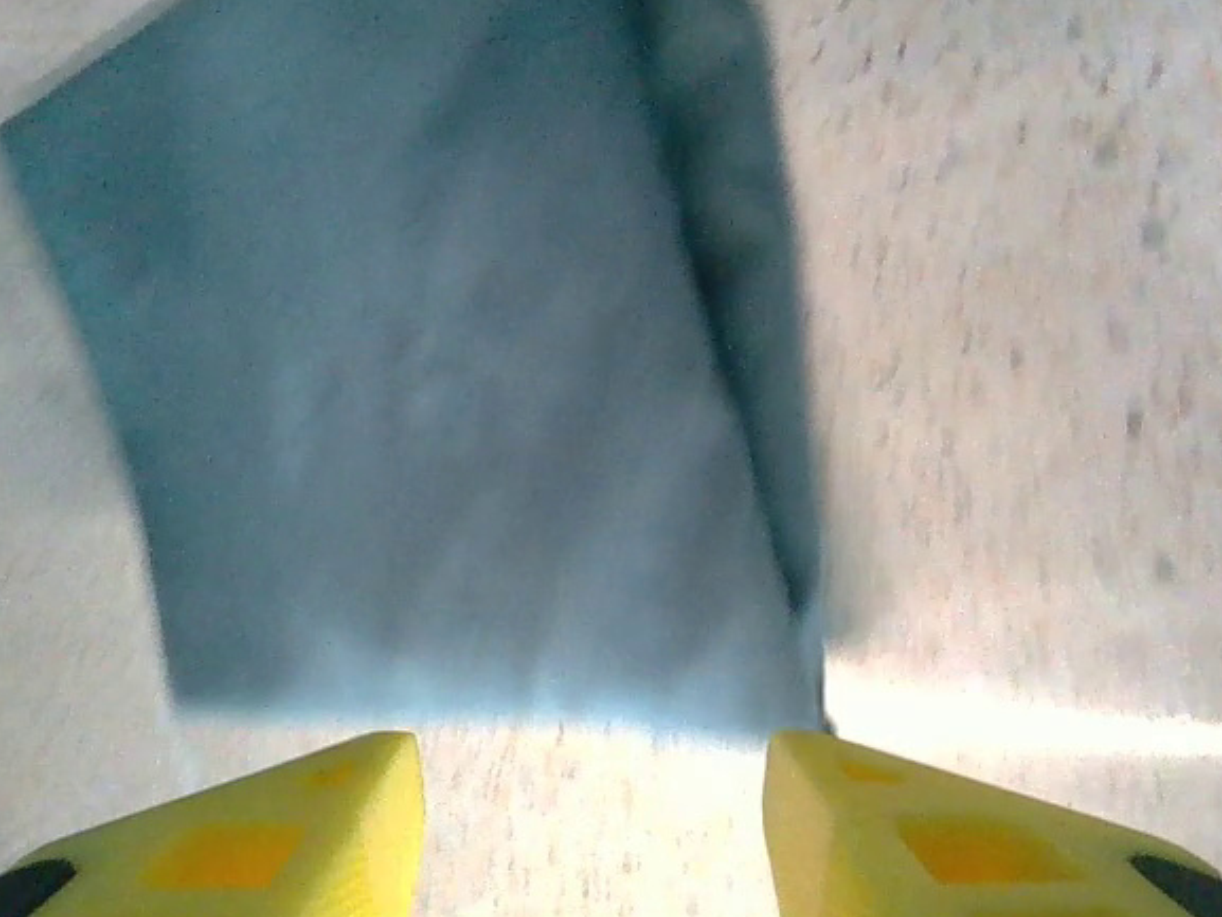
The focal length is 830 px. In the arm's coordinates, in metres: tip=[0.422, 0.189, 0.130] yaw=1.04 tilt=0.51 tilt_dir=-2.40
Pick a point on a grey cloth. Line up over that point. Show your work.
Grey cloth: pixel (418, 227)
Where the gripper would land: (832, 464)
Offset right in the image ≈ -0.099 m
Offset up in the image ≈ 0.054 m
Image right, in the arm's axes = (cos(yaw), sin(yaw)) = (cos(1.04), sin(1.04)) = (0.506, 0.862)
Image up, in the arm's axes = (-sin(yaw), cos(yaw)) = (-0.862, 0.506)
Move = offset right × image right + offset up × image up = -0.099 × (0.506, 0.862) + 0.054 × (-0.862, 0.506) = (-0.097, -0.058) m
Goal = tip + move = (0.422, 0.189) + (-0.097, -0.058) = (0.325, 0.131) m
Length of the move = √((-0.097)² + (-0.058)²) = 0.113 m
Already lined up (within 0.02 m)? 0.113 ≥ 0.02, so no
